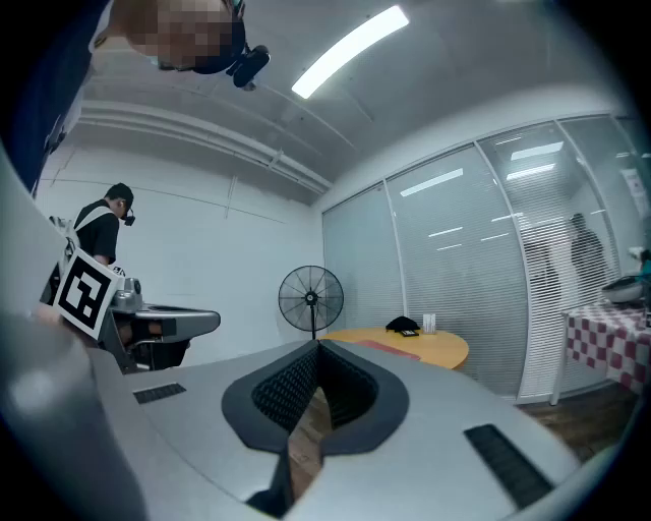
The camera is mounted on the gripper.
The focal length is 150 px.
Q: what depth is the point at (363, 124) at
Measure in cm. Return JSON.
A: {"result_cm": 181}
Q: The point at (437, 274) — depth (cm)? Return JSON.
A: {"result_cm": 114}
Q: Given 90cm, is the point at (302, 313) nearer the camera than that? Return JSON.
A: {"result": false}
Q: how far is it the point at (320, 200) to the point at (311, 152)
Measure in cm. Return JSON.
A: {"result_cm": 93}
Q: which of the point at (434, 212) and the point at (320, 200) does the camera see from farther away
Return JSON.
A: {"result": "point at (320, 200)"}
